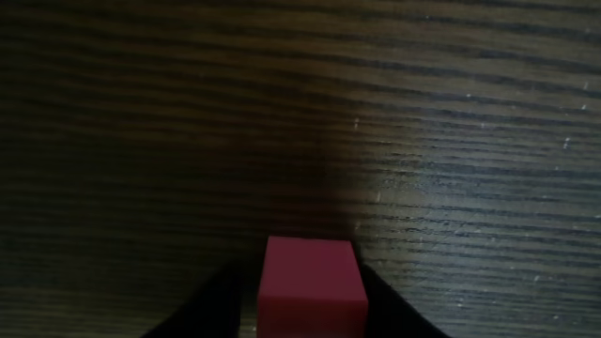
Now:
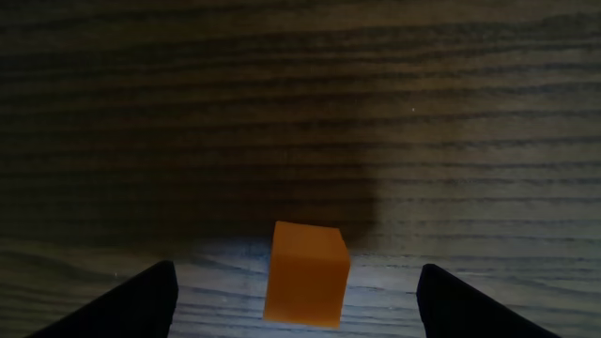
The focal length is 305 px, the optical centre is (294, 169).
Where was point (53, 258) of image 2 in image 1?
out of view
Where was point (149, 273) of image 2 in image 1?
on the gripper
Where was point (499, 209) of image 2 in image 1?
out of view
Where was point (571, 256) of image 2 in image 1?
out of view
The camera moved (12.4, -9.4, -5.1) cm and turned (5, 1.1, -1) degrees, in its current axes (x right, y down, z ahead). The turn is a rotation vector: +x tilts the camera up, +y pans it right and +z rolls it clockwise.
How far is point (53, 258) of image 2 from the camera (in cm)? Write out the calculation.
Same point in image 1: out of view, so can't triangulate
Estimated depth ~ 12.7 cm
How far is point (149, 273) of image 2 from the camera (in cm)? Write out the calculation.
Same point in image 1: it moves with the camera, so can't triangulate
Estimated depth ~ 8.6 cm
